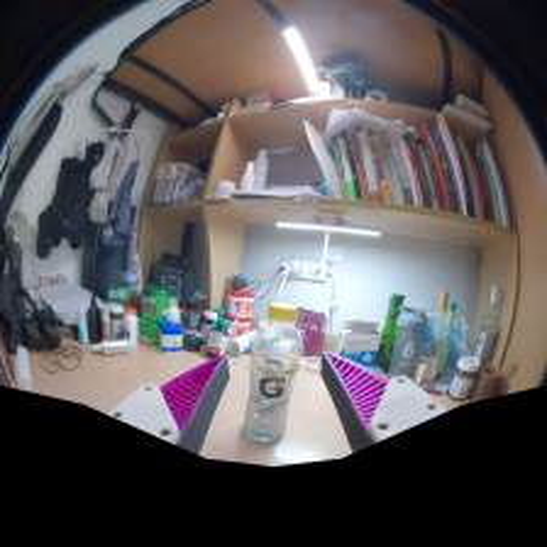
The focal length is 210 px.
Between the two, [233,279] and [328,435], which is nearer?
[328,435]

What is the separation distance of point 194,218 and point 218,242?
11.76 inches

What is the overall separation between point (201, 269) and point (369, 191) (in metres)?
0.885

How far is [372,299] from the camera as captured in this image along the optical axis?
802mm

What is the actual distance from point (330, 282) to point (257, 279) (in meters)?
0.326

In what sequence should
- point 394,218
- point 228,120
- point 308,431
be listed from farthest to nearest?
point 228,120 > point 394,218 > point 308,431

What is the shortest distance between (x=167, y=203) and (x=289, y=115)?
0.558 m

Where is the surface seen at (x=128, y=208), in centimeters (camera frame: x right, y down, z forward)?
(-54.0, -23.4, 62.2)

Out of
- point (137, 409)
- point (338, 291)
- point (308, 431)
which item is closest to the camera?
point (137, 409)

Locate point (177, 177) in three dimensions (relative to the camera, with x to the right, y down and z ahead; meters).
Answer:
(-0.378, -0.368, 0.703)

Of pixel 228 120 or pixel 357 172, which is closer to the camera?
pixel 357 172

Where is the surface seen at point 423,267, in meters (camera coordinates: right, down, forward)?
(0.615, -0.020, 0.724)

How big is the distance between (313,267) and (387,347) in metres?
0.445

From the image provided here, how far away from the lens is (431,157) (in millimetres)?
412

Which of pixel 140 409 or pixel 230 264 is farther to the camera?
pixel 230 264

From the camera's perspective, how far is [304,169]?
2.781ft

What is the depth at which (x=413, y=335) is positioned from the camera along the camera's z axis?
1.533 feet

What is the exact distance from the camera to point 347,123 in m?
0.489

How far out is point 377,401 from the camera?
75mm

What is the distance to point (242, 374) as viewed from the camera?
0.511 m

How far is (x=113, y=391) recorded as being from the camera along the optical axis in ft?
0.886

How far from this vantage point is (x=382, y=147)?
0.480 m

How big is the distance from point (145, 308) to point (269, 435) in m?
0.491
